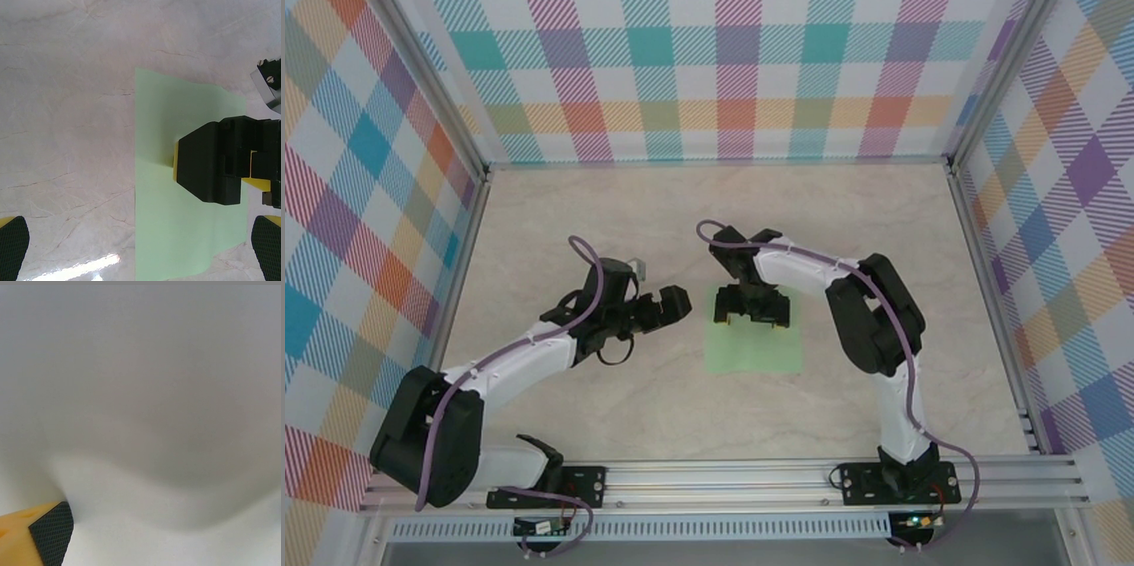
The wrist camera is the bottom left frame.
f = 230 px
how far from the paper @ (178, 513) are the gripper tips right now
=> My estimate: 0.001 meters.
